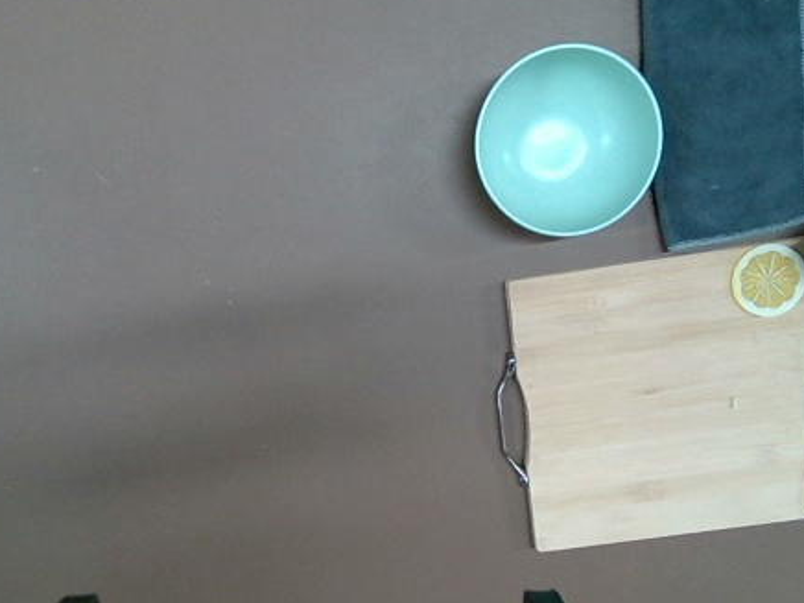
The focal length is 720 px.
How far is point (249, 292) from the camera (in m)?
0.58
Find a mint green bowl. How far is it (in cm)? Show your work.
Position in the image: (568, 124)
Edge pixels: (500, 208), (637, 71)
Size in pixels = √((637 - 500)² + (208 - 71)²) = 194 px
Actual size ≈ 13.4 cm
Depth = focal length · actual size / size in pixels = 720 · 13.4 / 194 = 49.7 cm
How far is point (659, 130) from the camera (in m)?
0.51
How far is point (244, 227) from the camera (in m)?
0.57
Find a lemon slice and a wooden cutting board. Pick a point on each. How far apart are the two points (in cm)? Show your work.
Lemon slice: pixel (769, 281), depth ≈ 56.0 cm
Wooden cutting board: pixel (672, 401), depth ≈ 58.4 cm
Offset in the image plane ≈ 11.8 cm
Depth offset = 58.4 - 56.0 = 2.4 cm
Straight-line distance = √(offset in the image plane² + depth offset²) = √(11.8² + 2.4²) = 12.0 cm
